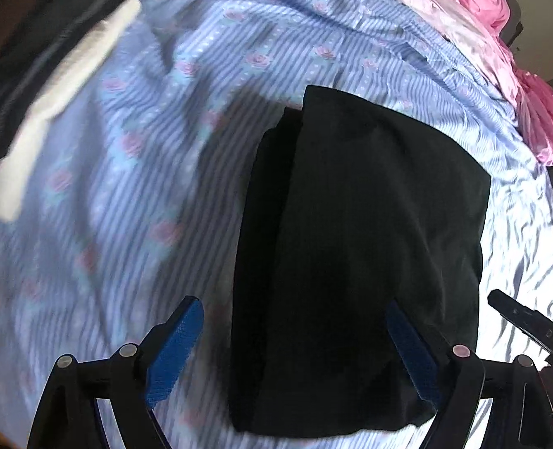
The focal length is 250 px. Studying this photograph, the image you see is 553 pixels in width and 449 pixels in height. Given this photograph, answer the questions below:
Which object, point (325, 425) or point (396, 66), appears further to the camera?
point (396, 66)

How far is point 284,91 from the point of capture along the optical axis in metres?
0.198

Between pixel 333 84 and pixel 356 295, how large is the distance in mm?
193

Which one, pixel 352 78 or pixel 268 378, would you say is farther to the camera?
pixel 352 78

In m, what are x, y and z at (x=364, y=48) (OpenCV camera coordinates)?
(0.103, -0.216, 0.241)

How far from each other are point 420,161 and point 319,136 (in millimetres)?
93

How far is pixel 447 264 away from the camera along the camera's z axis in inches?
7.86

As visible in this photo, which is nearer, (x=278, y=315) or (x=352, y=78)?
(x=278, y=315)

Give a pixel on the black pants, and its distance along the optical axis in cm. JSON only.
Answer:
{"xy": [364, 256], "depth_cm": 14.9}

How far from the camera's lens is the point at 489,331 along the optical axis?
0.841ft

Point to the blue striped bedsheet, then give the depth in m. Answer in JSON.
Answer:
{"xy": [124, 181], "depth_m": 0.151}

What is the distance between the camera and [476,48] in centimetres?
31.5

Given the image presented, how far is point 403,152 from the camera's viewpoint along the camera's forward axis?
173 mm

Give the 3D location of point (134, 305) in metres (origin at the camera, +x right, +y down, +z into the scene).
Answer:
(-0.097, 0.053, 0.145)

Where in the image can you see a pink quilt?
(484,0)

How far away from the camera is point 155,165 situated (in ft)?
0.521

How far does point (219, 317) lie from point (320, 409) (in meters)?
0.091

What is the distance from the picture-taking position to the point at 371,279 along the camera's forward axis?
14.7 centimetres

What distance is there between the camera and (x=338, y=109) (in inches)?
6.41

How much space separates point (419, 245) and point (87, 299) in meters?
0.241
